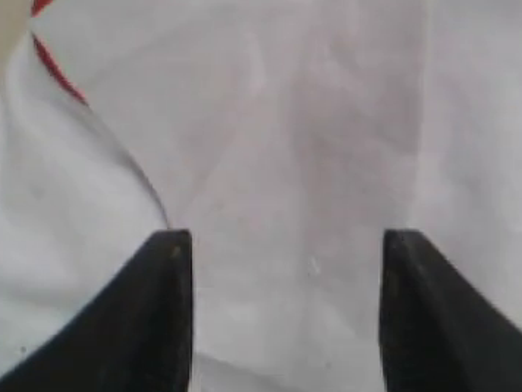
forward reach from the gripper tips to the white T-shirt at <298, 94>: 4.8 cm.
